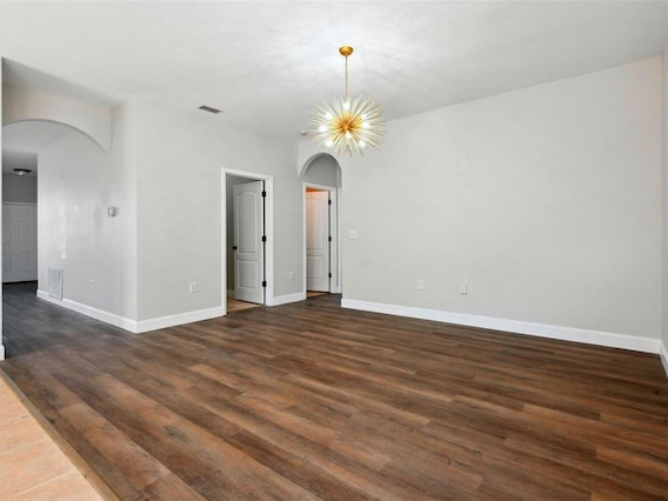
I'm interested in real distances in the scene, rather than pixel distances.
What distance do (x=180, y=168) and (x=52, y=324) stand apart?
106 inches

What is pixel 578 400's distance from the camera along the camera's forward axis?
8.42ft

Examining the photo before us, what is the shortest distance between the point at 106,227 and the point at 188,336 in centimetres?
210

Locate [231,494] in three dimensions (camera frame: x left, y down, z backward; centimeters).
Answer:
(46, 109, -167)

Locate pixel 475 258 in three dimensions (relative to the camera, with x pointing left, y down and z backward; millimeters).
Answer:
(-1798, 95, -4673)

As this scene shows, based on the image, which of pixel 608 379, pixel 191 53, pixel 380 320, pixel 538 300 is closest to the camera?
pixel 608 379

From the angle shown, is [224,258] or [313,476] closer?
[313,476]

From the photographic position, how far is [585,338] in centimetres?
392

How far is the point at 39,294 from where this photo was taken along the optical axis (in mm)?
7218

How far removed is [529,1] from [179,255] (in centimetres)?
461

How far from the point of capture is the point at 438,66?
12.2ft

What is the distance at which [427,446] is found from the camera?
2.03 meters

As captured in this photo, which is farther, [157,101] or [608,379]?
[157,101]

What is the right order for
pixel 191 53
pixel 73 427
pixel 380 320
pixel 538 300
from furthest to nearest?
pixel 380 320
pixel 538 300
pixel 191 53
pixel 73 427

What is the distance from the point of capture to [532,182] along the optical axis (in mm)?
4222

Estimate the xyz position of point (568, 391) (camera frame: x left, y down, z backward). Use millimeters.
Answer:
(-1746, 1044, -2728)

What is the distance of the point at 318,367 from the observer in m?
3.30

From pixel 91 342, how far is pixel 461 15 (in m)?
4.80

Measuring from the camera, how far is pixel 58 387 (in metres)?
2.92

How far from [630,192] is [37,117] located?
6.54 meters

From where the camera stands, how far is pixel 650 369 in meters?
3.12

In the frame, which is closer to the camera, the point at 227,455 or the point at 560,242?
the point at 227,455

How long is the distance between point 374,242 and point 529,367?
9.52ft
